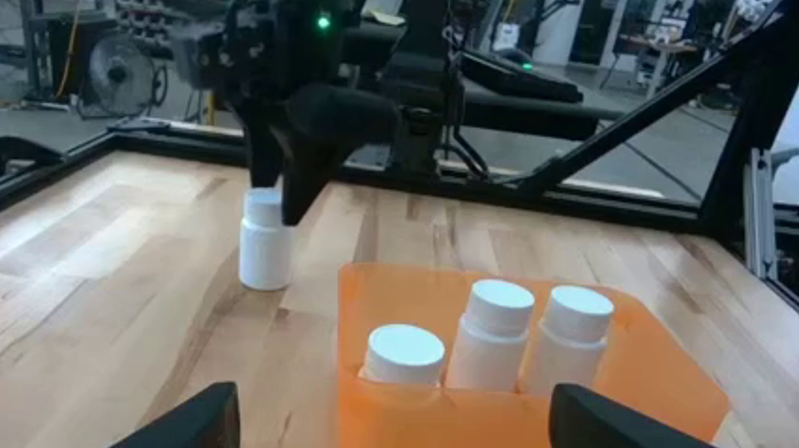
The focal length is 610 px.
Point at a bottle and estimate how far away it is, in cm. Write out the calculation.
Location: (494, 323)
Opposite edges: (459, 329), (524, 346)
Size in pixels = sqrt((524 - 459)^2 + (346 - 329)^2) = 67 px
True size ≈ 3.7 cm
Depth = focal length * true size / size in pixels = 610 * 3.7 / 67 = 33.7 cm
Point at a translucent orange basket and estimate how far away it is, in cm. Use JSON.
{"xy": [426, 439], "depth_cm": 28.5}
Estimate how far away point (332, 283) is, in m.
0.470
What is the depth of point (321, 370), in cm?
37.3
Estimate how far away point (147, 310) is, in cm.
41.0
